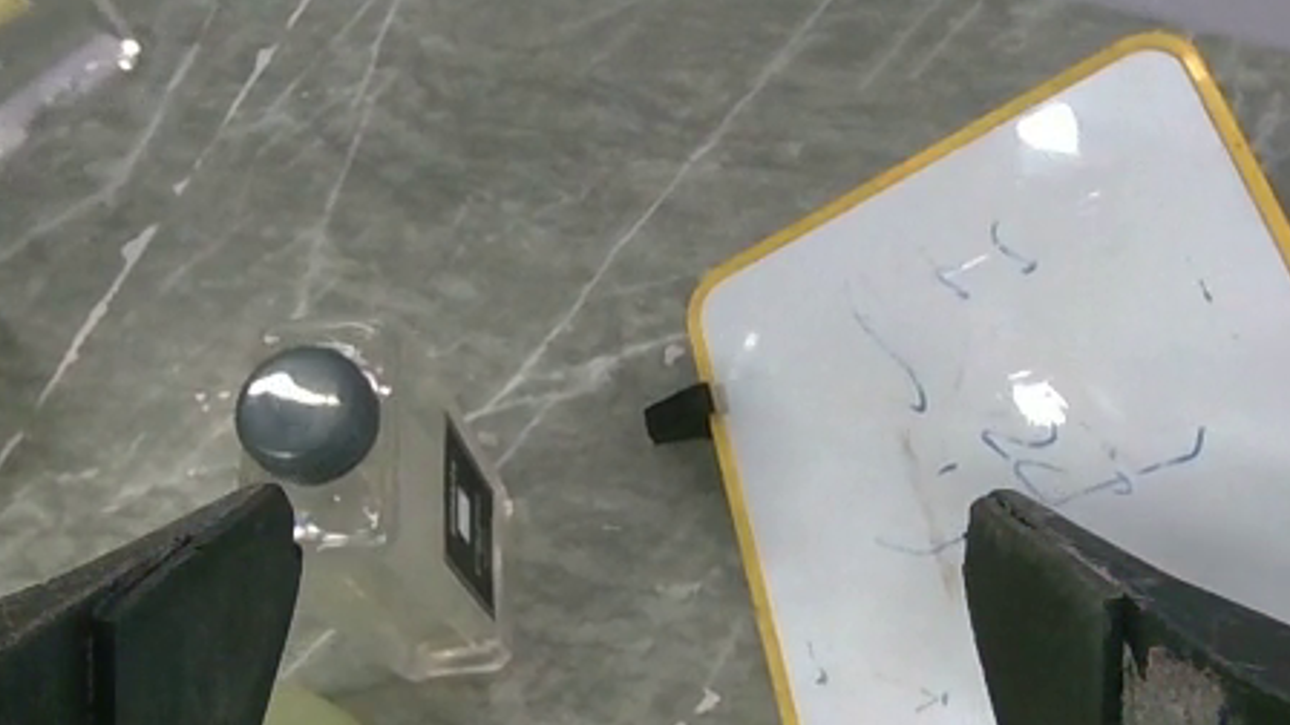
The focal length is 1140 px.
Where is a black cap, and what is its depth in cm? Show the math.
Pixel: (309, 407)
Endpoints: (259, 365), (358, 465)
Apparent size = sqrt((358 - 259)^2 + (465 - 365)^2) = 141 px
Physical size ≈ 3.7 cm
Depth = focal length * physical size / apparent size = 1140 * 3.7 / 141 = 29.9 cm
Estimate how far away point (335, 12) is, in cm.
59.1
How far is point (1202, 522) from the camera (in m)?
0.334
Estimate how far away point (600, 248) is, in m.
0.518
